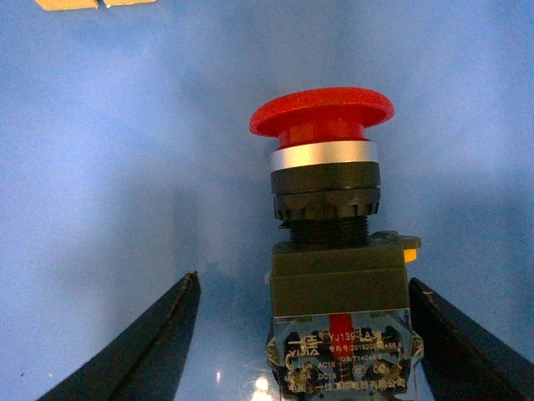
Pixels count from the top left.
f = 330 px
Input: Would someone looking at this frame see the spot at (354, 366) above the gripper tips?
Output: no
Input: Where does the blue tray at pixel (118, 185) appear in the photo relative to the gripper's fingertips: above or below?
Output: above
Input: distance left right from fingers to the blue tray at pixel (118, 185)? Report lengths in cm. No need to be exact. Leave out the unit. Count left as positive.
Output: 6
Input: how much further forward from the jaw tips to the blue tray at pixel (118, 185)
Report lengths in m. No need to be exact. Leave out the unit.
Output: 0.03
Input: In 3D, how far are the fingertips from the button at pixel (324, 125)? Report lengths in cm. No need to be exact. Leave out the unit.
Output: 5
